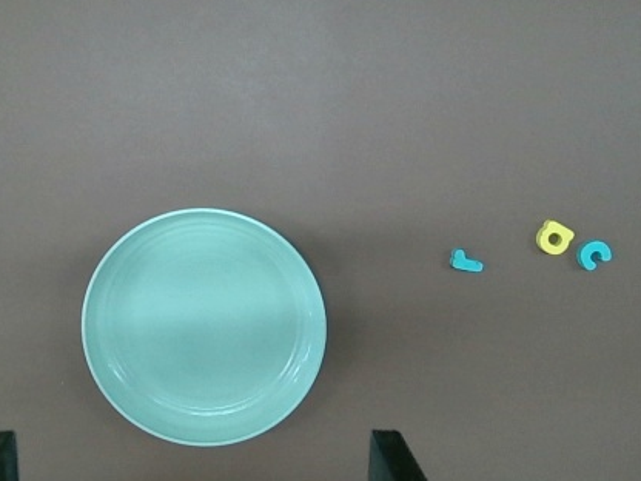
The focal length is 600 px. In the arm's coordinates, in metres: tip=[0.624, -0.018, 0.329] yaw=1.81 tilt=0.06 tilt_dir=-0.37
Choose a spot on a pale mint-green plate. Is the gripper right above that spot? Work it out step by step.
Pale mint-green plate: at (205, 327)
Where the gripper would land: (234, 238)
Offset right in the picture ≈ -0.026 m
Offset up in the picture ≈ -0.075 m
Picture right, in the arm's axes = (cos(yaw), sin(yaw)) = (cos(1.81), sin(1.81)) = (-0.237, 0.972)
Picture up, in the arm's axes = (-sin(yaw), cos(yaw)) = (-0.972, -0.237)
Move = offset right * picture right + offset up * picture up = -0.026 * (-0.237, 0.972) + (-0.075) * (-0.972, -0.237) = (0.079, -0.007) m
Target = tip + move = (0.624, -0.018) + (0.079, -0.007) = (0.703, -0.025) m
Distance to move = sqrt(0.079^2 + (-0.007)^2) = 0.079 m
Lined up (within 0.02 m)? 0.079 >= 0.02, so no
